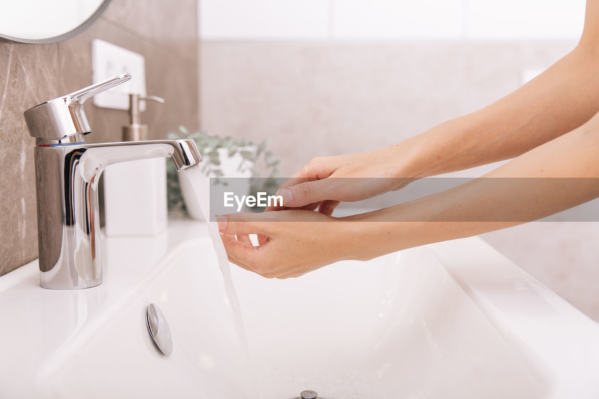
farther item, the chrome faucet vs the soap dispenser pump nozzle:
soap dispenser pump nozzle
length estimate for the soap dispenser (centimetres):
15.8
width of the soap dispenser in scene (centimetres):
7.0
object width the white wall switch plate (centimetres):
8.8
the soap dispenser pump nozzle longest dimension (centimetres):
5.4
